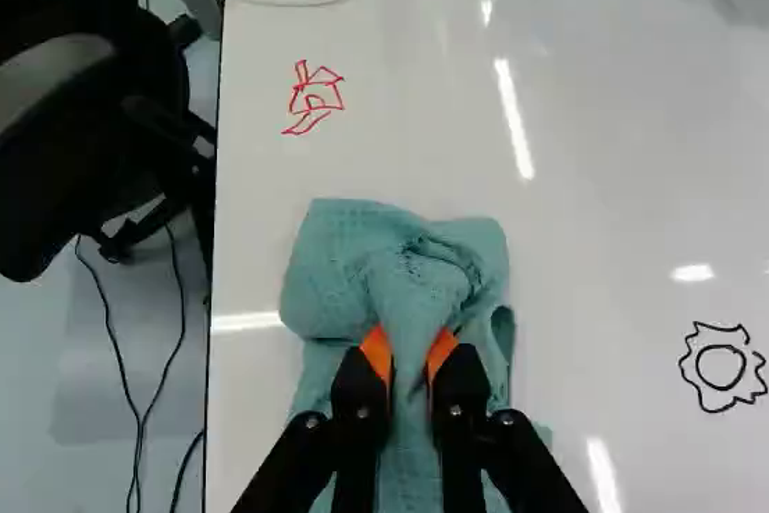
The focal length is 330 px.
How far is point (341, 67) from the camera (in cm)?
28.4
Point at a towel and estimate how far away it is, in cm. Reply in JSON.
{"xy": [398, 274], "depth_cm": 18.4}
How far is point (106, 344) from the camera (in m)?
0.986
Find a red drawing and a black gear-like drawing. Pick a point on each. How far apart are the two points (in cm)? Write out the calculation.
Red drawing: pixel (316, 99), depth ≈ 27.3 cm
Black gear-like drawing: pixel (721, 367), depth ≈ 21.7 cm
Offset across the image ≈ 35.2 cm
Depth offset = 27.3 − 21.7 = 5.6 cm
Distance = √(offset across the image² + depth offset²) = √(35.2² + 5.6²) = 35.6 cm
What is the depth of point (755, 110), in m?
0.279
